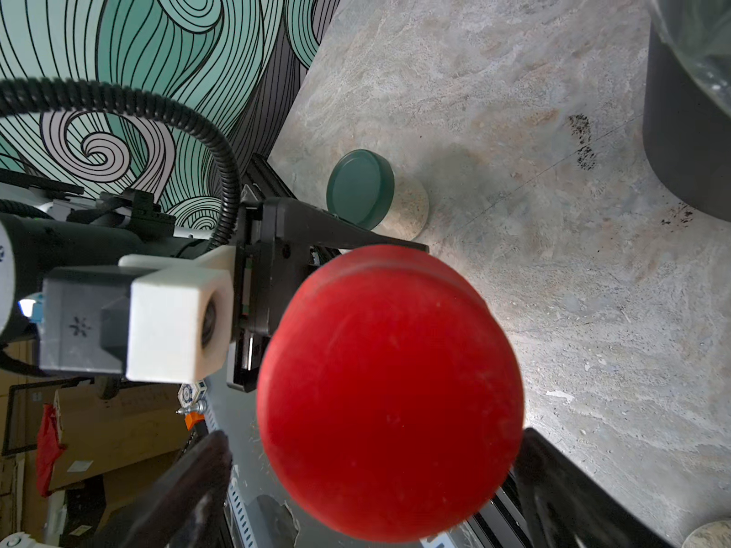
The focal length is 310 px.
The actual distance between the ribbed red lid at column 389, row 393 and the dark green lid at column 360, row 187 is close to 28.1 cm.
Between the black bin at column 715, row 166 and point column 729, row 502, the distance is 23.1 cm.
The distance between the camera and the dark green lid at column 360, row 187 comes out to 32.5 cm.
For the black bin at column 715, row 166 versus the ribbed red lid at column 389, row 393, closer to the camera is the ribbed red lid.
